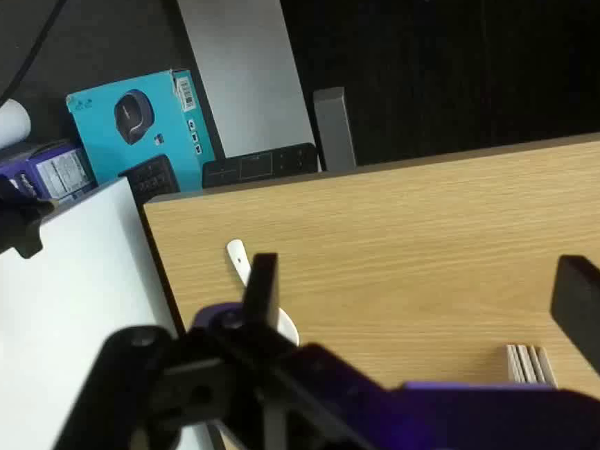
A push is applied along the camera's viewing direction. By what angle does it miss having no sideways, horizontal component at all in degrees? 28
